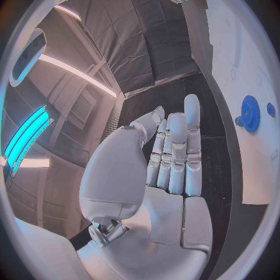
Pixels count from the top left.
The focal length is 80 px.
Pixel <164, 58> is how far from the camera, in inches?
28.3 inches
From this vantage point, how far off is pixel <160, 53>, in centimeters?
68.8 centimeters
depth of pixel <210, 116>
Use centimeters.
57.6 centimeters
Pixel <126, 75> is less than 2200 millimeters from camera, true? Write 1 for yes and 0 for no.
1
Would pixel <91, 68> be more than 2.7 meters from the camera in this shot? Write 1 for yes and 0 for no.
0
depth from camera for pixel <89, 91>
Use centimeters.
144.9 centimeters
